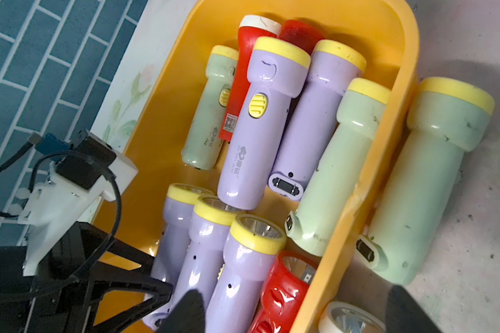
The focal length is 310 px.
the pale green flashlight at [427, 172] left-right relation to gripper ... right
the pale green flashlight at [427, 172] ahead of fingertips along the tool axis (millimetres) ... 92
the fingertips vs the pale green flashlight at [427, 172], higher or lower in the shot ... lower
